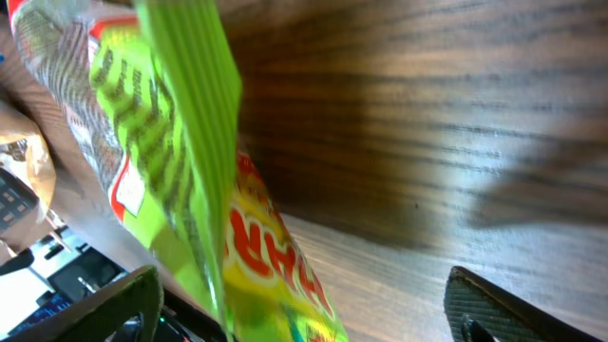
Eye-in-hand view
pixel column 315, row 45 distance from pixel column 86, row 199 (cm)	47.1
pixel column 250, row 90 vs pixel column 315, row 45 depth delta (cm)	2.8
closer: pixel column 32, row 237 or pixel column 270, row 45	pixel column 270, row 45
pixel column 534, row 151 to pixel column 340, row 149 straight line (cm)	5.8
